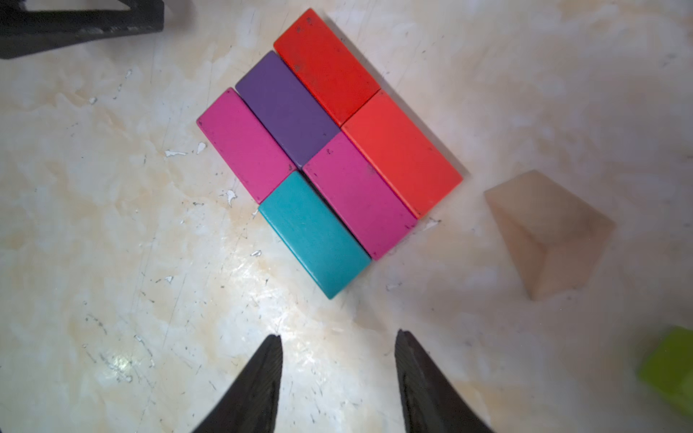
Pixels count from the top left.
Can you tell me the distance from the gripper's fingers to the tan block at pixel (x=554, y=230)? About 0.10 metres.
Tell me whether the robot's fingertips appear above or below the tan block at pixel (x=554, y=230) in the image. Below.
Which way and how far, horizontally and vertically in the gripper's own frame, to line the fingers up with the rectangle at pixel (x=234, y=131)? Left 0.06 metres, then up 0.06 metres.
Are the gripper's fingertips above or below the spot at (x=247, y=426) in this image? Above.
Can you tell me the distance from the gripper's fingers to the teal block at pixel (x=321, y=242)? About 0.05 metres.
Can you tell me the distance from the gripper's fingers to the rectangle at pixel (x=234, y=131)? About 0.12 metres.
